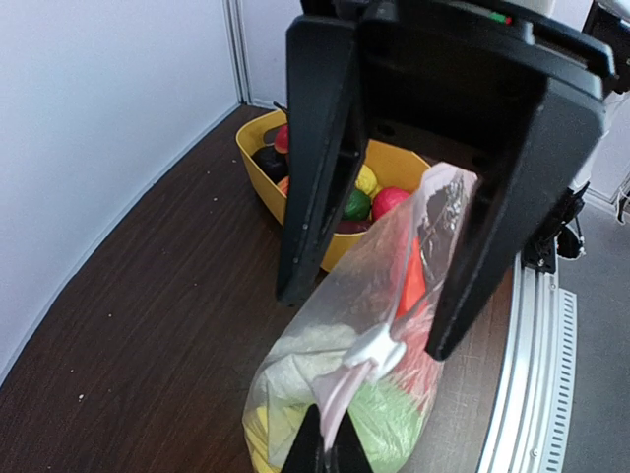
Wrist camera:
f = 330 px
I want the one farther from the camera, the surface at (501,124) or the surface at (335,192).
surface at (335,192)
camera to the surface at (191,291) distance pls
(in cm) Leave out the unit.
47.3
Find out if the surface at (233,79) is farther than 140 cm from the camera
No
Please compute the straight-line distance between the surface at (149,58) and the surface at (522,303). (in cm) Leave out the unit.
80.4
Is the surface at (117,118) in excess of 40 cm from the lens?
Yes
